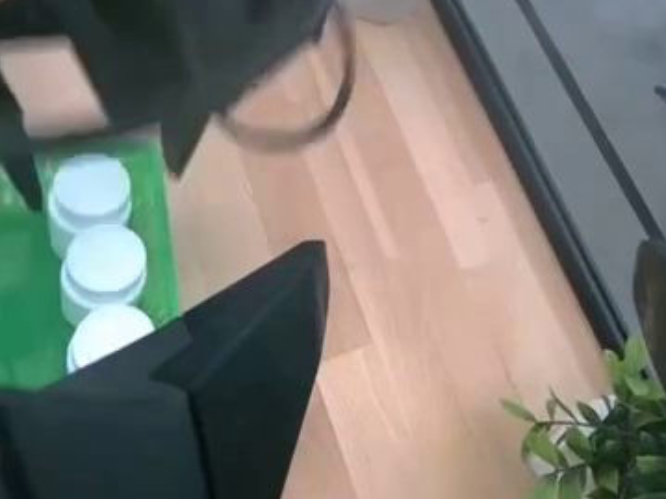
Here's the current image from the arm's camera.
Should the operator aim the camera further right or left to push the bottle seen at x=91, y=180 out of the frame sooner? right
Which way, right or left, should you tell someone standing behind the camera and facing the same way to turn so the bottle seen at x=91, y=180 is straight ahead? left
